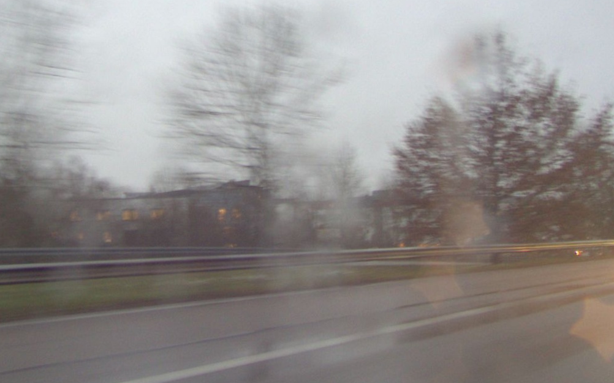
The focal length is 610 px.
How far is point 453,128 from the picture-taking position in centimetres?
3524

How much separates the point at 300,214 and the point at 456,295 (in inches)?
1505

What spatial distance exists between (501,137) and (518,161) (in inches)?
96.6

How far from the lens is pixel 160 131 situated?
648 inches

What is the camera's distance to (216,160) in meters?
17.4

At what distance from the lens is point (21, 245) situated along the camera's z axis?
2670 centimetres

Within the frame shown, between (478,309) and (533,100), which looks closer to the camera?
(478,309)

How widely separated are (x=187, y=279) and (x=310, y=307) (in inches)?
426

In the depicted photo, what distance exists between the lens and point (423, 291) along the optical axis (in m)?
13.2

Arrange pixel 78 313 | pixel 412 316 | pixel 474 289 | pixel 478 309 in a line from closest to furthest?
pixel 78 313 → pixel 412 316 → pixel 478 309 → pixel 474 289

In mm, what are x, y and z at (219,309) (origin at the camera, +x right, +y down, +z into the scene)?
(-1472, 1892, 10008)

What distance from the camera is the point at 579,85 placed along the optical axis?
32.5m

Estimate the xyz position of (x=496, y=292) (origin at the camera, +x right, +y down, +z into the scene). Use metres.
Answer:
(3.82, 2.02, 13.45)

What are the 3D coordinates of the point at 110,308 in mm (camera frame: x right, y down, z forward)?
(-3227, 1855, 9605)

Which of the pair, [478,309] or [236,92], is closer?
[478,309]

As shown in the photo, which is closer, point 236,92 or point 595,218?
point 236,92

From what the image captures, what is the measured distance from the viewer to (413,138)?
130ft

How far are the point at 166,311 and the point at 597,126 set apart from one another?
34.4 m

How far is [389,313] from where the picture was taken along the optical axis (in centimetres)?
1001

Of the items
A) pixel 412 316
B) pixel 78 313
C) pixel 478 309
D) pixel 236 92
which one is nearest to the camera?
pixel 78 313

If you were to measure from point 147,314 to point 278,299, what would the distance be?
9.93ft

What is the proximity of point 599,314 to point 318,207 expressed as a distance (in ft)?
145

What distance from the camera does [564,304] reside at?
11.6 m
